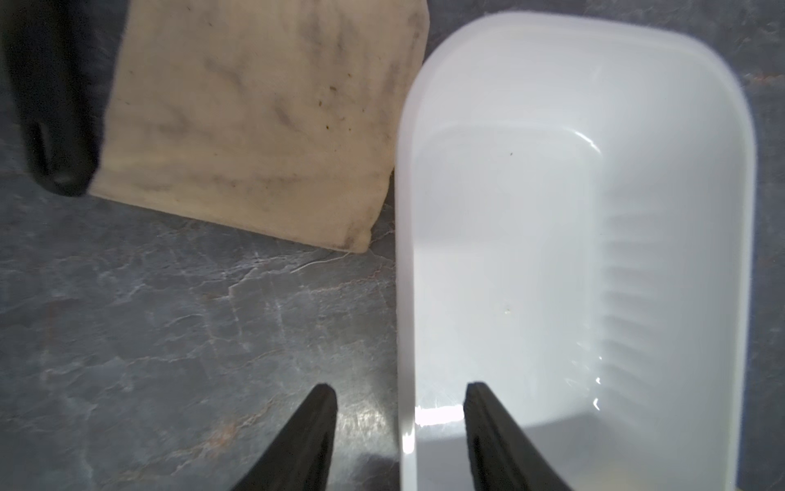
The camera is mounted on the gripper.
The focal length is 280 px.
Question: How much should the end effector move right or left, up or down, and forward or back to get to the plain white plastic storage box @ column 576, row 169, in mm?
Answer: 113 to the right, 48 up, 110 forward

Question: The stained beige cloth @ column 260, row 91, left or right of the fingertips, and how much, in mm?
Answer: 67 to the left

Question: camera to the stained beige cloth distance pls
[mm] Number only.
Answer: 136

Question: Looking at the wrist feed, should the fingers be moved up or down to point at the stained beige cloth?
Answer: up

